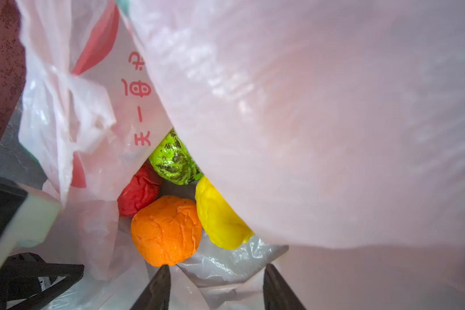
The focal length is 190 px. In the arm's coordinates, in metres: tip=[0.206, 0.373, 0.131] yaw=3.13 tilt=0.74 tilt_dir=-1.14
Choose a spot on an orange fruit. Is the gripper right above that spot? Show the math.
Orange fruit: pixel (165, 231)
Spot straight below the gripper: (252, 240)
Error right in the picture: about -0.075 m
Error up in the picture: about 0.011 m
Picture right, in the arm's axes = (cos(yaw), sin(yaw)) = (cos(3.13), sin(3.13)) = (-1.000, 0.012)
Picture up, in the arm's axes = (-sin(yaw), cos(yaw)) = (-0.012, -1.000)
Move = error right * picture right + error up * picture up = -0.075 * (-1.000, 0.012) + 0.011 * (-0.012, -1.000) = (0.075, -0.012) m
Goal = tip + move = (0.206, 0.373) + (0.075, -0.012) = (0.281, 0.361) m
Distance to move = sqrt(0.075^2 + (-0.012)^2) = 0.076 m
Lined up (within 0.02 m)? 0.076 >= 0.02, so no
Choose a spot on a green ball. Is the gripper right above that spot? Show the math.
Green ball: pixel (174, 160)
Spot straight below the gripper: (252, 240)
Error right in the picture: about -0.063 m
Error up in the picture: about 0.073 m
Picture right, in the arm's axes = (cos(yaw), sin(yaw)) = (cos(3.13), sin(3.13)) = (-1.000, 0.012)
Picture up, in the arm's axes = (-sin(yaw), cos(yaw)) = (-0.012, -1.000)
Move = error right * picture right + error up * picture up = -0.063 * (-1.000, 0.012) + 0.073 * (-0.012, -1.000) = (0.062, -0.074) m
Goal = tip + move = (0.206, 0.373) + (0.062, -0.074) = (0.268, 0.299) m
Distance to move = sqrt(0.062^2 + (-0.074)^2) = 0.097 m
Lined up (within 0.02 m)? 0.097 >= 0.02, so no
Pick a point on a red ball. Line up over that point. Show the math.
Red ball: pixel (140, 190)
Spot straight below the gripper: (252, 240)
Error right in the picture: about -0.119 m
Error up in the picture: about 0.049 m
Picture right, in the arm's axes = (cos(yaw), sin(yaw)) = (cos(3.13), sin(3.13)) = (-1.000, 0.012)
Picture up, in the arm's axes = (-sin(yaw), cos(yaw)) = (-0.012, -1.000)
Move = error right * picture right + error up * picture up = -0.119 * (-1.000, 0.012) + 0.049 * (-0.012, -1.000) = (0.118, -0.050) m
Goal = tip + move = (0.206, 0.373) + (0.118, -0.050) = (0.324, 0.323) m
Distance to move = sqrt(0.118^2 + (-0.050)^2) = 0.128 m
Lined up before moving (within 0.02 m)? 0.128 >= 0.02, so no
